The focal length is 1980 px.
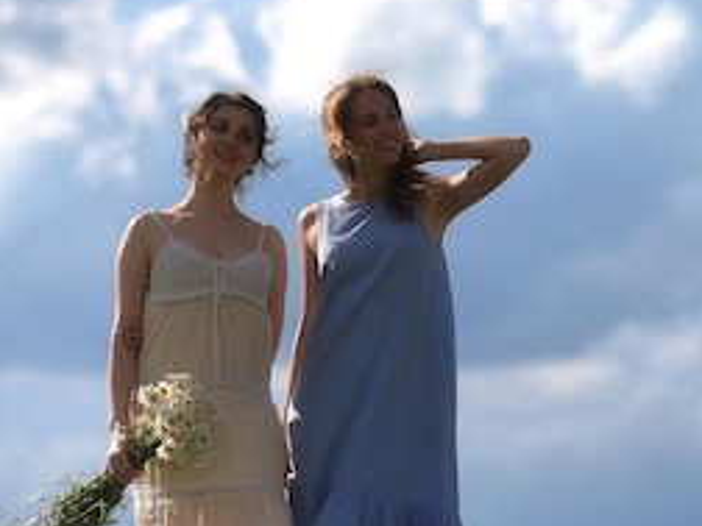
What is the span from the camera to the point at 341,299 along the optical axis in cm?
846

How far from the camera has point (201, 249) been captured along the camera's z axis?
8.24 metres

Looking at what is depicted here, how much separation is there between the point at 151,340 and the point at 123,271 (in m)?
0.31

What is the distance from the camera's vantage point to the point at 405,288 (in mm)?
8426

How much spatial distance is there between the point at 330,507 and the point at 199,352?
859 millimetres

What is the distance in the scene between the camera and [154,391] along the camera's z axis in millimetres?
8033

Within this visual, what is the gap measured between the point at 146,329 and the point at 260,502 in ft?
2.83

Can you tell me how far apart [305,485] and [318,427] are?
0.26 meters

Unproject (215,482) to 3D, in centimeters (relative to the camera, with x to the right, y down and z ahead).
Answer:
(-55, 89, 814)

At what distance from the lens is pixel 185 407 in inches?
311

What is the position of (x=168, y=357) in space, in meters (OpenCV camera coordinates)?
(-0.74, 0.39, 8.24)

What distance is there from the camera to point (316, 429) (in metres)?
8.42

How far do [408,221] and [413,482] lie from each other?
1115 mm

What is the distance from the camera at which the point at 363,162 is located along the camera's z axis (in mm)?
8492

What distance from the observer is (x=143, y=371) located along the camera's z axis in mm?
8328

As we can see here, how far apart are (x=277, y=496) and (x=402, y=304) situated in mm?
965

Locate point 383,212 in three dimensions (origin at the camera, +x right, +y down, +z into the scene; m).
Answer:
(0.14, -0.21, 8.48)

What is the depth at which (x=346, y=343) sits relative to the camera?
8.42 m
